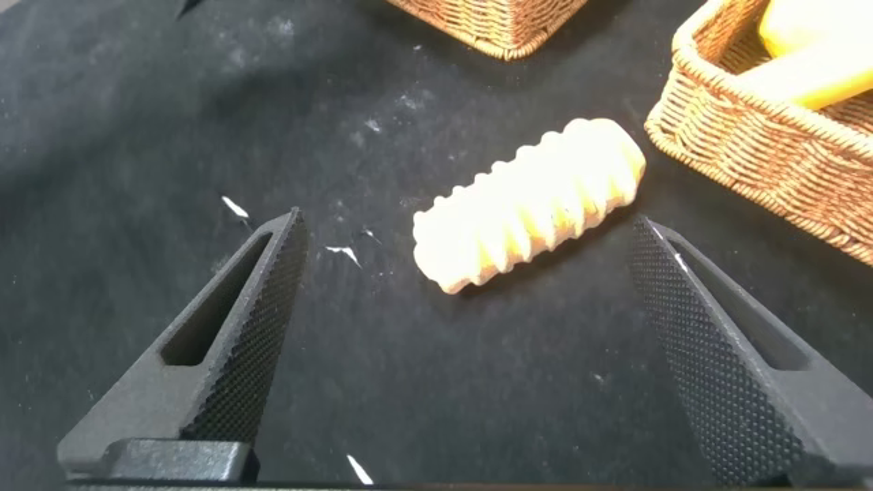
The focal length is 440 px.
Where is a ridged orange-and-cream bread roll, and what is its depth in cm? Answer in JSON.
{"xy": [547, 195], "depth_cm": 24.9}
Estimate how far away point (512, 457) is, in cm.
22.5
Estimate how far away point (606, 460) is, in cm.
21.6
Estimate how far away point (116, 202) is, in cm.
35.8
